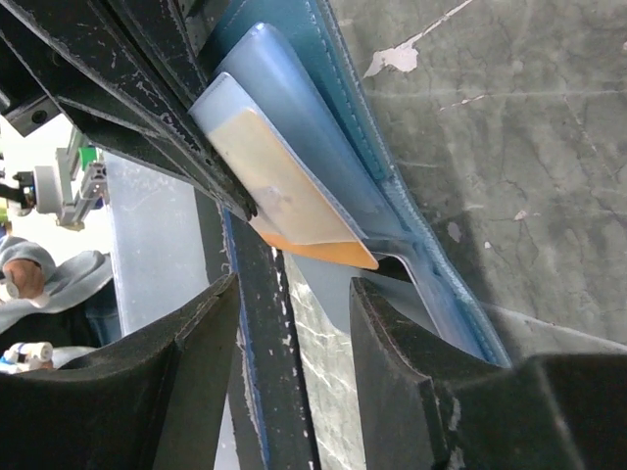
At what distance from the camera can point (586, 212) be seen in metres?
0.135

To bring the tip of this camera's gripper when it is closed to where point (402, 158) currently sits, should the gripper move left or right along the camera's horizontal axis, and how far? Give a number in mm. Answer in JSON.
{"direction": "right", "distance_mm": 48}

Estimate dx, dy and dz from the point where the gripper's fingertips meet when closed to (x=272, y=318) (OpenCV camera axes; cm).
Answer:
(-2.1, 4.1, 15.2)

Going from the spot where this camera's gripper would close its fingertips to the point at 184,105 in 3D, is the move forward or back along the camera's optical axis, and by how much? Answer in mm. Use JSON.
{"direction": "back", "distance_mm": 18}

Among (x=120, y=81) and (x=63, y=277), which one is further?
(x=63, y=277)

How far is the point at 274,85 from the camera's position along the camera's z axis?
12.7cm

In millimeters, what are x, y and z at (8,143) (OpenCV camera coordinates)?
(-1581, -475, 2159)

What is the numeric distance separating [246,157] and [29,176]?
986 mm

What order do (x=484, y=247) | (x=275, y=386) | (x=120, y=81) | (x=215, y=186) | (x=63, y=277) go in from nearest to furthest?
(x=120, y=81), (x=215, y=186), (x=484, y=247), (x=275, y=386), (x=63, y=277)

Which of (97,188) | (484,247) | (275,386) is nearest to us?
(484,247)

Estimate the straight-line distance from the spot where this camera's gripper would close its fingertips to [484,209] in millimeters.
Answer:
79

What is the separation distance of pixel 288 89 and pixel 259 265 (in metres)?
0.198

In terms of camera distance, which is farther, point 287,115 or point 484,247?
point 484,247

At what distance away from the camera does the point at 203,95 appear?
127 millimetres

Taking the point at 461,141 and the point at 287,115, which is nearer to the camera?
the point at 287,115

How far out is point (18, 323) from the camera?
978 mm

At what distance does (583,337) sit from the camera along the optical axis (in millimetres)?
139

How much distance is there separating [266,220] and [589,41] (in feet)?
0.383

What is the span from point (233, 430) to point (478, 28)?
0.347m

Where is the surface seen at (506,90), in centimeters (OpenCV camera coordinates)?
(6.9, -5.2, 15.1)

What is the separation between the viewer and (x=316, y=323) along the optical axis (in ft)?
0.850

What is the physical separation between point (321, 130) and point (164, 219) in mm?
382

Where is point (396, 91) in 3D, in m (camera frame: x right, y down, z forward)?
(0.038, -0.065, 0.193)

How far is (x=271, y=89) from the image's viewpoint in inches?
5.00

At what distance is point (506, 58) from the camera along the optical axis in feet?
0.495

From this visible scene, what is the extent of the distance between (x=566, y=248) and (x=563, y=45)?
6.5 centimetres

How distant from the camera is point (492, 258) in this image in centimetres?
16.3
